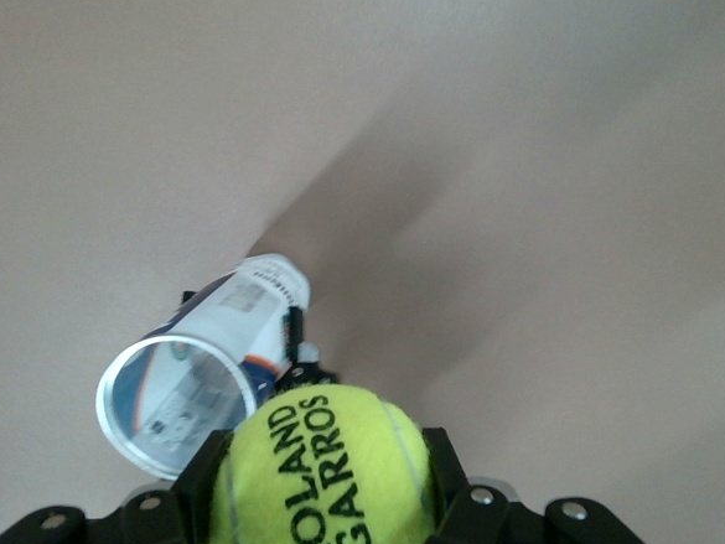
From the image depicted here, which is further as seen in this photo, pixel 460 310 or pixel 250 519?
pixel 460 310

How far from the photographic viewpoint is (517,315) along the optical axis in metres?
0.424

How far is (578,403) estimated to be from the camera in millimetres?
454

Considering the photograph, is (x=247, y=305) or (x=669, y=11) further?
(x=669, y=11)

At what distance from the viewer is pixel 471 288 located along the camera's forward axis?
0.417m

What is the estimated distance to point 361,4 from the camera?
342 mm

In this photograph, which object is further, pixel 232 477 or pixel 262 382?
pixel 262 382

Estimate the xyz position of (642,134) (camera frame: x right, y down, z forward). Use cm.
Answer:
(21.3, -10.5, 36.4)

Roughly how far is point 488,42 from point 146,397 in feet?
1.079

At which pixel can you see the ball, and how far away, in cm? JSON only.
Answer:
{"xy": [326, 477], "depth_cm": 11.6}

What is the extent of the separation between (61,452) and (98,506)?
7.9 cm

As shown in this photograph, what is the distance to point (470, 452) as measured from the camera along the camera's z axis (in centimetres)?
48.1

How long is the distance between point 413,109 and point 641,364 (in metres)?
0.308

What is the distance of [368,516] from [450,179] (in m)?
0.309

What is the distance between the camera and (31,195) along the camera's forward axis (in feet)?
1.331

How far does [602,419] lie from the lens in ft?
1.506

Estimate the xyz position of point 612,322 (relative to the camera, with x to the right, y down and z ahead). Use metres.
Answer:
(0.221, 0.045, 0.422)

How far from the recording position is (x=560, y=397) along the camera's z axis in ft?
1.484
